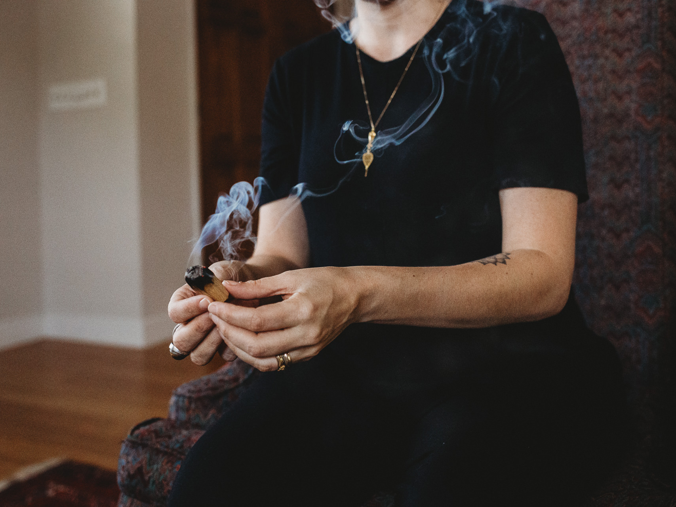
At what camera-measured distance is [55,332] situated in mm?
3357

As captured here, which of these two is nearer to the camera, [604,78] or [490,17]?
[490,17]

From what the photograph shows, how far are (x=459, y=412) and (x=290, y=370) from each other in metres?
0.29

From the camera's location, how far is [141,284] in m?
3.12

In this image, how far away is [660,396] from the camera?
1.04 metres

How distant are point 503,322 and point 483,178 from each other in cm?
22

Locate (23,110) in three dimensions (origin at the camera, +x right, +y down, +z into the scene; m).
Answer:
(-1.76, -0.80, 3.17)

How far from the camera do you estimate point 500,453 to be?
0.66 meters

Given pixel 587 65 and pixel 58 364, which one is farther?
pixel 58 364

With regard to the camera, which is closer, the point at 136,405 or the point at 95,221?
the point at 136,405

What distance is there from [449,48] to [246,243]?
1.02 meters

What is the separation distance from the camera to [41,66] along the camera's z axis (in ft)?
10.7

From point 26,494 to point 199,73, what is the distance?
2.47m

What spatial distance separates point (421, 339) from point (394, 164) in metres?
0.26

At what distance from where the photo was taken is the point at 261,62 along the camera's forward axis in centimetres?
370

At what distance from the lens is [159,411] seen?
2162 mm

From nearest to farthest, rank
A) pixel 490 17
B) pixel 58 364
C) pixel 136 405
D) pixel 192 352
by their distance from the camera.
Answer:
pixel 192 352
pixel 490 17
pixel 136 405
pixel 58 364

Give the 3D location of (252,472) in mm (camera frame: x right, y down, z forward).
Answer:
(-106, 273, 713)

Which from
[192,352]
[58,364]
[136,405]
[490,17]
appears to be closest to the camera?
[192,352]

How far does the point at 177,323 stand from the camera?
723mm

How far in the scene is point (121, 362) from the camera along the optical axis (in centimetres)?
285

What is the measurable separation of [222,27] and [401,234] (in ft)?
9.81

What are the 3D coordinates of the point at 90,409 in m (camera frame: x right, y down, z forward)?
(-0.96, 0.61, 2.20)
